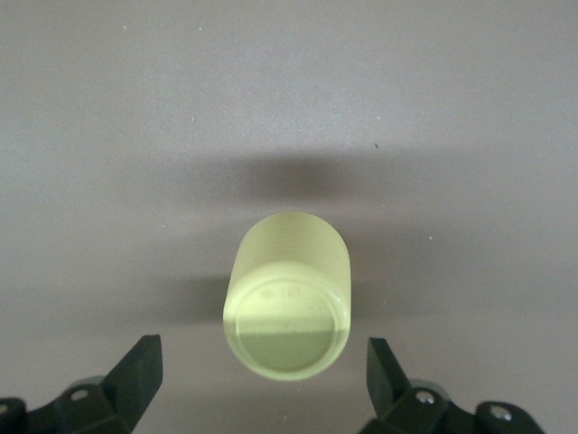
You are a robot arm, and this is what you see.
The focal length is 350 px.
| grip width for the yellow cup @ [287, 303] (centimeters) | 5 |
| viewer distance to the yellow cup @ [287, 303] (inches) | 6 |
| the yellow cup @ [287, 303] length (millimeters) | 89 |
